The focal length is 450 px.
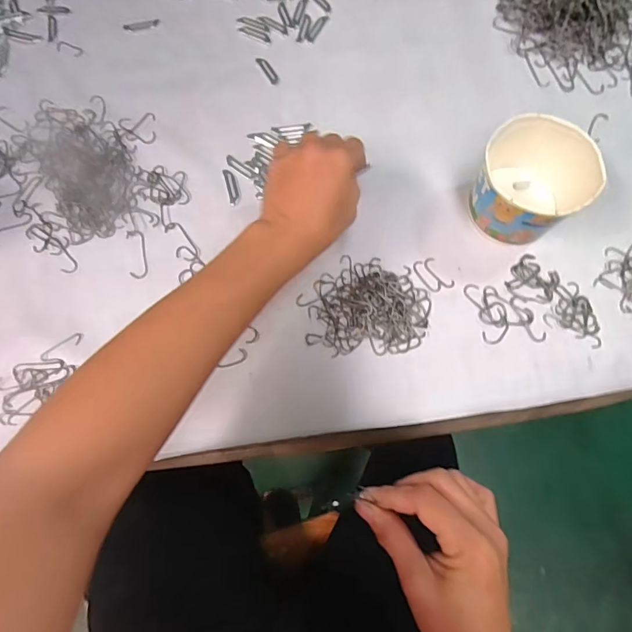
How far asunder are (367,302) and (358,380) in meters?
0.070

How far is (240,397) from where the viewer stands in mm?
387

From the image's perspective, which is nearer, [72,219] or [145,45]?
[72,219]

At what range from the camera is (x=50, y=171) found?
45.3cm

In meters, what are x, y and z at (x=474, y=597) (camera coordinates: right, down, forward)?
(0.089, 0.157, 0.252)

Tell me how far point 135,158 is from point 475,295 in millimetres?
356

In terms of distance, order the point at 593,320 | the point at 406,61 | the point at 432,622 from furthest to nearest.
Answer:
the point at 406,61 → the point at 593,320 → the point at 432,622

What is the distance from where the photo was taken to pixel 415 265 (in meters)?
0.419

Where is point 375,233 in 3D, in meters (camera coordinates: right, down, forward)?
(0.056, -0.078, 0.428)

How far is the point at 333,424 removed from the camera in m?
0.386

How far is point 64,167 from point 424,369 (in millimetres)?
401

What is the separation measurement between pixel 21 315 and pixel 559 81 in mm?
579

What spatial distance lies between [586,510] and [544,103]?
949mm

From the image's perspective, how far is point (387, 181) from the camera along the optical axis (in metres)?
0.447

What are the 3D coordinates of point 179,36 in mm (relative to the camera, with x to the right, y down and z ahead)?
(-149, -304, 494)

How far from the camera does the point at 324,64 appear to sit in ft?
1.584

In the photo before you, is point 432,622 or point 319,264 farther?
point 319,264

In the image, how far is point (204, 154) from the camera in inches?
17.95

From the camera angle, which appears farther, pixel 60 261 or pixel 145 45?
pixel 145 45

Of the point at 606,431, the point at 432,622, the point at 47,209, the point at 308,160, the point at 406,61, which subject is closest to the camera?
the point at 432,622

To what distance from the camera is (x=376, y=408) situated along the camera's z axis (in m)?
0.383

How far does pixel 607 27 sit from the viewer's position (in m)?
0.467

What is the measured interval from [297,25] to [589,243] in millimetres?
378
